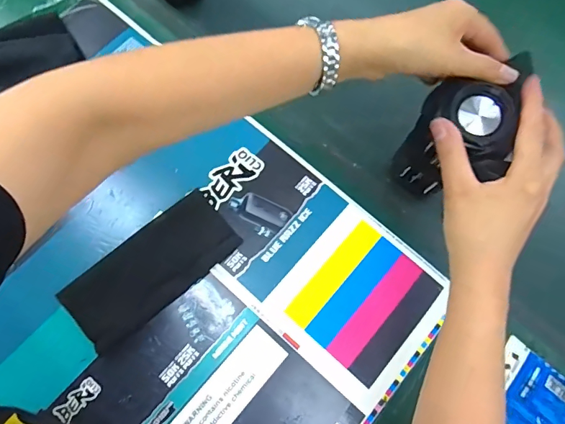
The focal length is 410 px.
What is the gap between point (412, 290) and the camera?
41.9cm

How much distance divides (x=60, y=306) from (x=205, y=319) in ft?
0.461

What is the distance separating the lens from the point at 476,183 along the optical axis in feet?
1.050

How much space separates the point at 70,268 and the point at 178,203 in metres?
0.123

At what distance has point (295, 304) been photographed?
41.0 centimetres

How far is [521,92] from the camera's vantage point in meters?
0.334

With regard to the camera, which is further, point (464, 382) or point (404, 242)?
point (404, 242)

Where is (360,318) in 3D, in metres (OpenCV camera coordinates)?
(0.077, 0.105, 0.408)

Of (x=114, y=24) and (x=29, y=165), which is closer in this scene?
(x=29, y=165)

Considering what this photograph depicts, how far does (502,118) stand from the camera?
33.5cm

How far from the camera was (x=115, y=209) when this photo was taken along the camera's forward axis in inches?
16.81

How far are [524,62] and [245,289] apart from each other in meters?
0.328

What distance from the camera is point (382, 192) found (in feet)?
1.494

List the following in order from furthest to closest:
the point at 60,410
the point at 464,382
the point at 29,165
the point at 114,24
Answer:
the point at 114,24
the point at 60,410
the point at 464,382
the point at 29,165

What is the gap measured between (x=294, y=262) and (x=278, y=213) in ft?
0.178

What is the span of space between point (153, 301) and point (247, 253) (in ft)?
0.338

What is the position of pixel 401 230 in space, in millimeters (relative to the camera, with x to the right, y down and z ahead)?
(126, 20, 440)

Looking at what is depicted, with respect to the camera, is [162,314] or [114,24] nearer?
[162,314]

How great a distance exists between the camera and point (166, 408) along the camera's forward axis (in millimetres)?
372

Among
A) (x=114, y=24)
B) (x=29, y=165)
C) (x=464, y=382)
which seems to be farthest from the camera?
(x=114, y=24)

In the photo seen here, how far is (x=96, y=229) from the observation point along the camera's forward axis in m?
0.418

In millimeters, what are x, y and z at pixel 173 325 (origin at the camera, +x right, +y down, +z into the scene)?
(-106, 109, 396)

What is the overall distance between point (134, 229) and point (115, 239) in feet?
0.070
